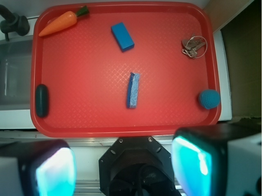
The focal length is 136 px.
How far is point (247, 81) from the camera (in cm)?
24.8
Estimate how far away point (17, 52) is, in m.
0.290
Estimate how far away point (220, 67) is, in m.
0.296
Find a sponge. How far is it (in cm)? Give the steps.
Position in the image: (133, 90)
Edges: (131, 108), (134, 73)
Span in the image = sqrt((134 - 131)^2 + (108 - 73)^2) = 35 px
True span: about 7.0 cm
Depth = focal length * true span / span in the image = 136 * 7.0 / 35 = 27.2 cm
